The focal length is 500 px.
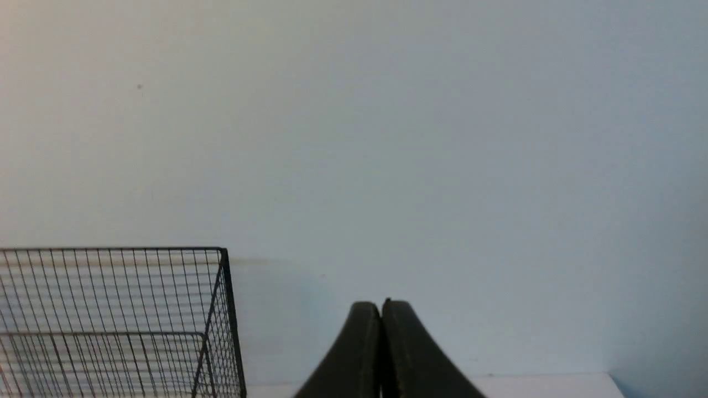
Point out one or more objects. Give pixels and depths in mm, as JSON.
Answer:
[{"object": "rack", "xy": [224, 309], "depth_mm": 577}]

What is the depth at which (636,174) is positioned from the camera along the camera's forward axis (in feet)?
1.809

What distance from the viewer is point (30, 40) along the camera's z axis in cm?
49.5

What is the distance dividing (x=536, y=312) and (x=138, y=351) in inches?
20.39

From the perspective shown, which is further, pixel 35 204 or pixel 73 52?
pixel 35 204

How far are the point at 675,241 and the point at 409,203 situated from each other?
1.027ft

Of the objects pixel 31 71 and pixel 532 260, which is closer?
pixel 31 71

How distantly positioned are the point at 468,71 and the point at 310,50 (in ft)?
0.520

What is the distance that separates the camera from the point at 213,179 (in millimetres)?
562

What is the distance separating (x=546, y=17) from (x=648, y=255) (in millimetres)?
311

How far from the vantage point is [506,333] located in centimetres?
65.6

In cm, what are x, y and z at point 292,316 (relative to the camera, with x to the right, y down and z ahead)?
(-9.3, 14.0, 64.9)

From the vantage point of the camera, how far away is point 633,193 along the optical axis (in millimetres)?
561

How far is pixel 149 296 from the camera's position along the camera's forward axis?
2.062 feet

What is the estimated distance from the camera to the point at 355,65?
501 mm

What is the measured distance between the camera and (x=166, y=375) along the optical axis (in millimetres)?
675

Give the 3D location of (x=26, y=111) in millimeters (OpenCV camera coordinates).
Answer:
(-357, -102, 532)
